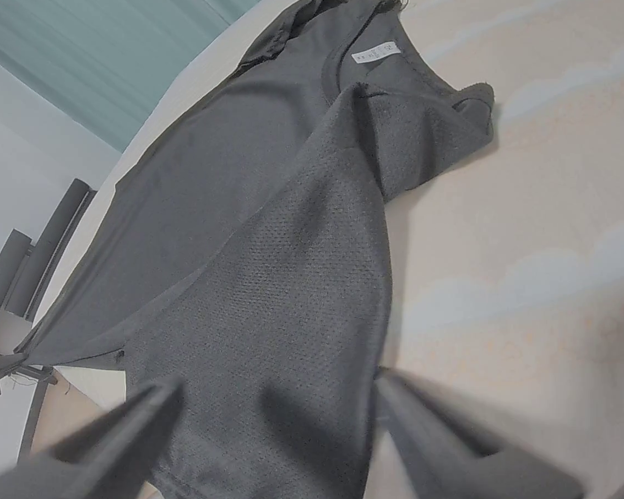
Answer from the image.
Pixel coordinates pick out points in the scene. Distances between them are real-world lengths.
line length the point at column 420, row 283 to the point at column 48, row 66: 2.74 m.
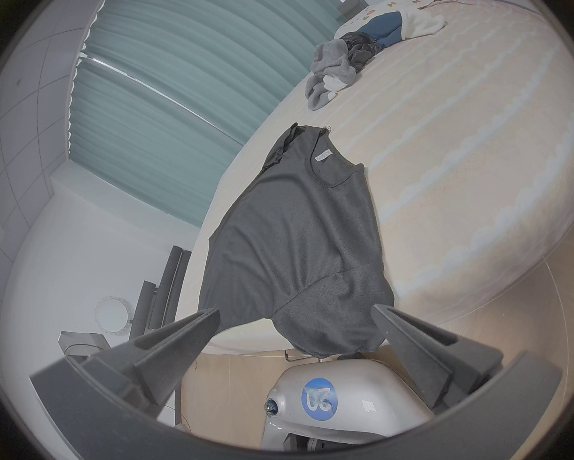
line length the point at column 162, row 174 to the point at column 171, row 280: 1.42 m.
